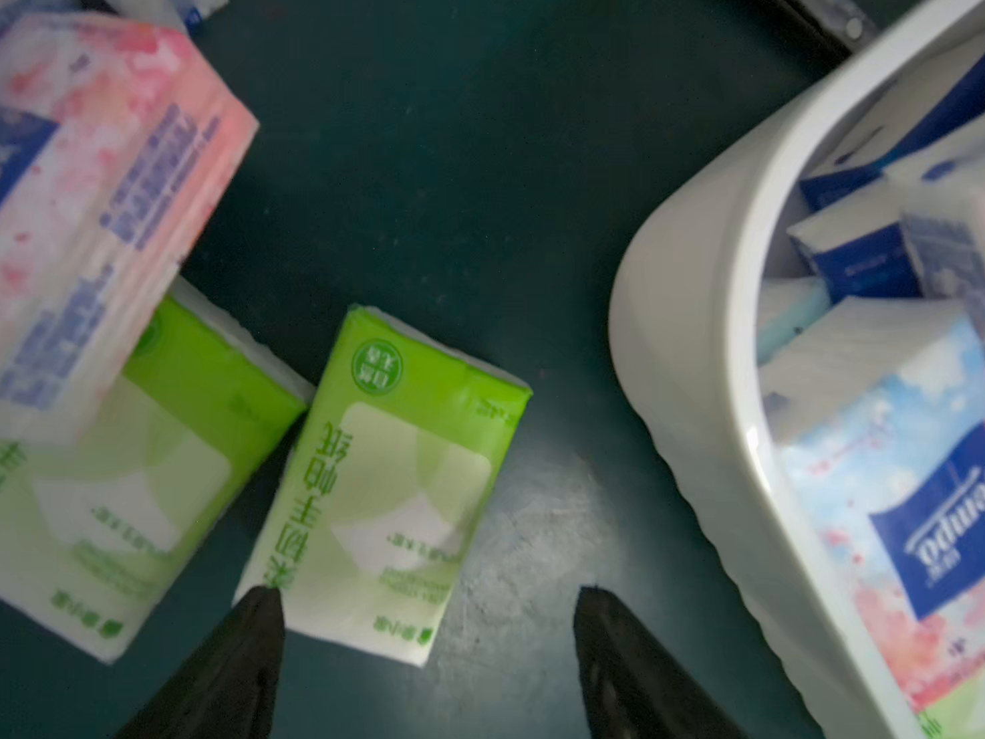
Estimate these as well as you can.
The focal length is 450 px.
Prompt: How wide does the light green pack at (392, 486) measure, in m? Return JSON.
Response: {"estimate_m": 0.050}

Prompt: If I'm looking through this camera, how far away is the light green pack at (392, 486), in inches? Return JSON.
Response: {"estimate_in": 4.4}

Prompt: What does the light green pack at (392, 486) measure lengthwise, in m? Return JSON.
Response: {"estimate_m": 0.074}

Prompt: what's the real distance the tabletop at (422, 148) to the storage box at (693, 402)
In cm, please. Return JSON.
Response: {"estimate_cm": 9.4}

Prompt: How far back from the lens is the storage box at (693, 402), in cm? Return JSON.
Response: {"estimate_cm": 8.8}

